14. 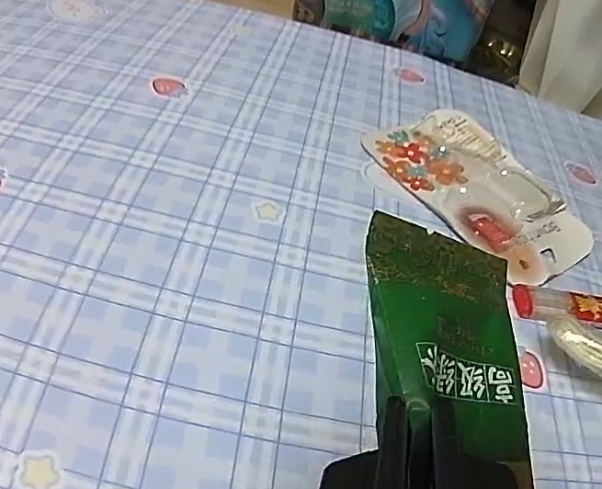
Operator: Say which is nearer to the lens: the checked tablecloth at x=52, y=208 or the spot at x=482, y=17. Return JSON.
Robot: {"estimate": "checked tablecloth at x=52, y=208"}
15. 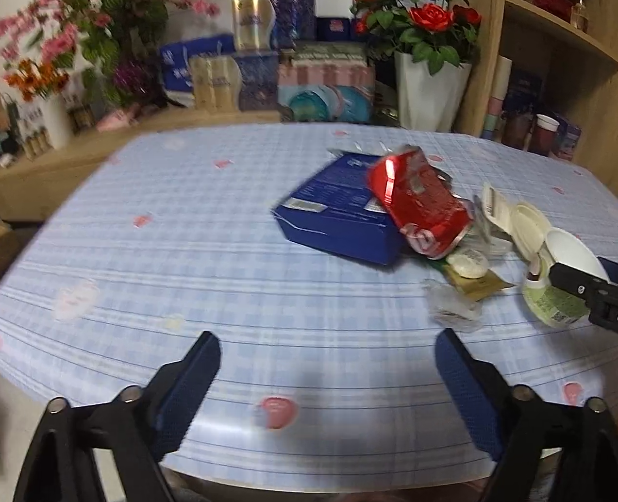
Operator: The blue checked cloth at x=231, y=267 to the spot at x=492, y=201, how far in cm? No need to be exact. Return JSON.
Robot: {"estimate_cm": 30}
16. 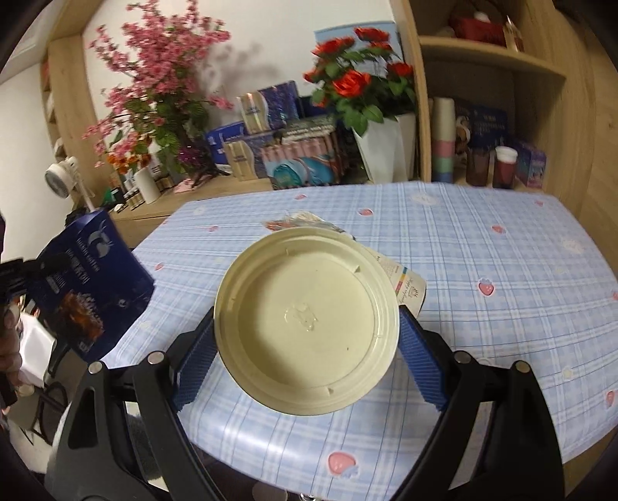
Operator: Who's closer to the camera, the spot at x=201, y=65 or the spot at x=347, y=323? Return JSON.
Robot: {"estimate": "spot at x=347, y=323"}
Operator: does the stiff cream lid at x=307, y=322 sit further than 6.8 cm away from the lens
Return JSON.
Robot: {"estimate": true}
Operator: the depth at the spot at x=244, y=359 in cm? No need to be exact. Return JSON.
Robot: {"estimate_cm": 10}
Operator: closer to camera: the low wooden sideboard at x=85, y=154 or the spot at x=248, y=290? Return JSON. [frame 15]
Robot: {"estimate": "spot at x=248, y=290"}
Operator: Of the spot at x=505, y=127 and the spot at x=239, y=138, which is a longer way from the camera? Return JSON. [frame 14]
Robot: {"estimate": "spot at x=505, y=127"}
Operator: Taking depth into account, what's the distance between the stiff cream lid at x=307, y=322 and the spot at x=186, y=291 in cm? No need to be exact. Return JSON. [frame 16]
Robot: {"estimate_cm": 34}
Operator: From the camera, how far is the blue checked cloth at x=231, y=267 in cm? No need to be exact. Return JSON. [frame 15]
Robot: {"estimate_cm": 28}
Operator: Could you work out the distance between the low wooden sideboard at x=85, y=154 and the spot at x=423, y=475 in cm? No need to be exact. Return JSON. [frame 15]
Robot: {"estimate_cm": 98}
